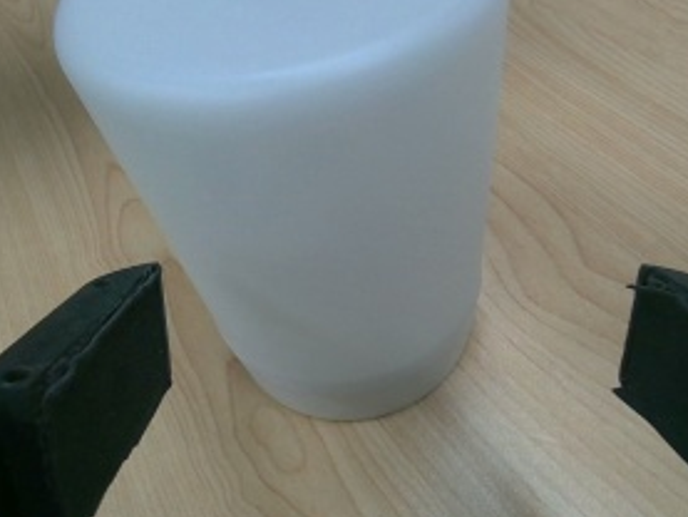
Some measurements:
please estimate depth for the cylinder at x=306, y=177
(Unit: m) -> ~0.091 m
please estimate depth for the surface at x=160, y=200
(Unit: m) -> ~0.104 m
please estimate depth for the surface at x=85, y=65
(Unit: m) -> ~0.089 m
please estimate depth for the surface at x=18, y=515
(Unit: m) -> ~0.065 m
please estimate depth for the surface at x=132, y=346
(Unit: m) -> ~0.081 m
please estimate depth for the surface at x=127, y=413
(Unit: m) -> ~0.080 m
